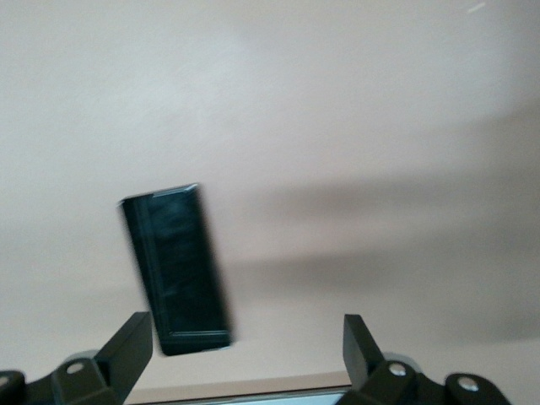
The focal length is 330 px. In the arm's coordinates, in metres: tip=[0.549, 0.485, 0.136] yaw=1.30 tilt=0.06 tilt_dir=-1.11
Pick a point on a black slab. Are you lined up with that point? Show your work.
Black slab: at (175, 271)
Where the gripper would land: (265, 245)
Error right in the image ≈ -0.085 m
Error up in the image ≈ -0.025 m
Image right, in the arm's axes = (cos(yaw), sin(yaw)) = (cos(1.30), sin(1.30)) = (0.267, 0.964)
Image up, in the arm's axes = (-sin(yaw), cos(yaw)) = (-0.964, 0.267)
Move = error right * image right + error up * image up = -0.085 * (0.267, 0.964) + (-0.025) * (-0.964, 0.267) = (0.001, -0.089) m
Target = tip + move = (0.549, 0.485) + (0.001, -0.089) = (0.550, 0.396) m
Length of the move = sqrt(0.001^2 + (-0.089)^2) = 0.089 m
Lined up (within 0.02 m)? 0.089 >= 0.02, so no
